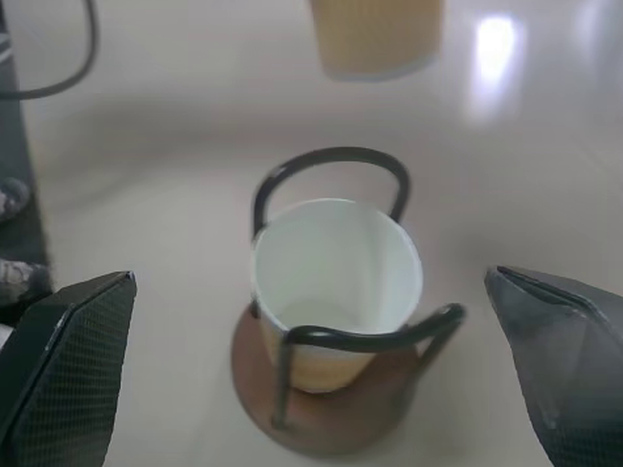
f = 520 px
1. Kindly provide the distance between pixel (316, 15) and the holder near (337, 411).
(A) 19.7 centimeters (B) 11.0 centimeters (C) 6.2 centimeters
A
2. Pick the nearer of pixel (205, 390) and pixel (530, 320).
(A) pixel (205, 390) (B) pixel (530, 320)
B
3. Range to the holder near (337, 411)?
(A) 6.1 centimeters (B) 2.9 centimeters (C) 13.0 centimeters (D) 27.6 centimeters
D
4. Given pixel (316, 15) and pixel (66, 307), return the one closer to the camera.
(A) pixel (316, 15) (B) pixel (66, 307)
B
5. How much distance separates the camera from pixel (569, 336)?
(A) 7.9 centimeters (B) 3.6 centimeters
A
